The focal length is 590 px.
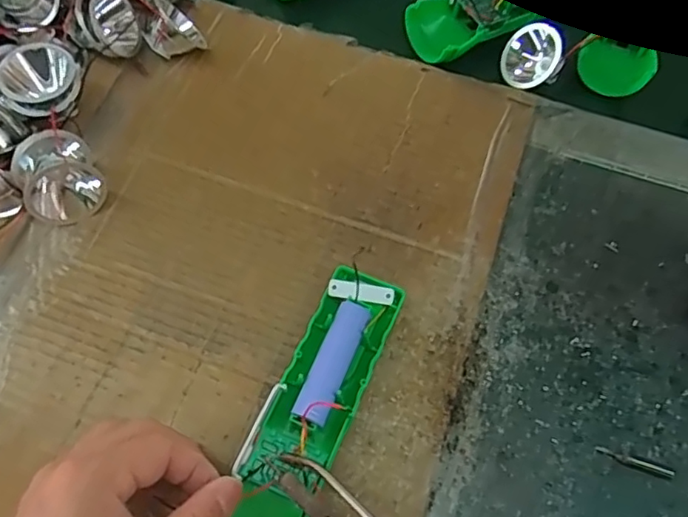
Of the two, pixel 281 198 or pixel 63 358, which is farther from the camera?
pixel 281 198

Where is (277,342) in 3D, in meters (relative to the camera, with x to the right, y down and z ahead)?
(-0.037, 0.047, 0.329)

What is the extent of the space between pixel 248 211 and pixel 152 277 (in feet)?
0.22

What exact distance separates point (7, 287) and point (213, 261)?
0.375 ft

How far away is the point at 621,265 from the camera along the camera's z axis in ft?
1.15

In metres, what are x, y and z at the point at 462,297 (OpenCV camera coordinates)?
(0.068, 0.022, 0.339)

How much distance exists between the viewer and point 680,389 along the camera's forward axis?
0.32 m

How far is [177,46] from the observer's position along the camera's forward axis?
384mm

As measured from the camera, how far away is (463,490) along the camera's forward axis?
0.31m

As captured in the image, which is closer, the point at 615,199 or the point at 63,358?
the point at 63,358

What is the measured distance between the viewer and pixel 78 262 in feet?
1.12

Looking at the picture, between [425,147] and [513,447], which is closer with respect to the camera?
[513,447]

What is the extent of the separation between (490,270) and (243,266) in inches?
5.70

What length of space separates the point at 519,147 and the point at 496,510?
0.21 meters

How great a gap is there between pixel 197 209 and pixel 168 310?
2.52 inches

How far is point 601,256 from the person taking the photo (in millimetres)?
352

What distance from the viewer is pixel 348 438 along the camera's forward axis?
1.018 ft

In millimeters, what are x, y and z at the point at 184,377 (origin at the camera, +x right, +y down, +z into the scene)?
(-87, 65, 321)

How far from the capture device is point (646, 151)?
37.3cm

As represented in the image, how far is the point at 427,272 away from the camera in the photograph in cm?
34.5
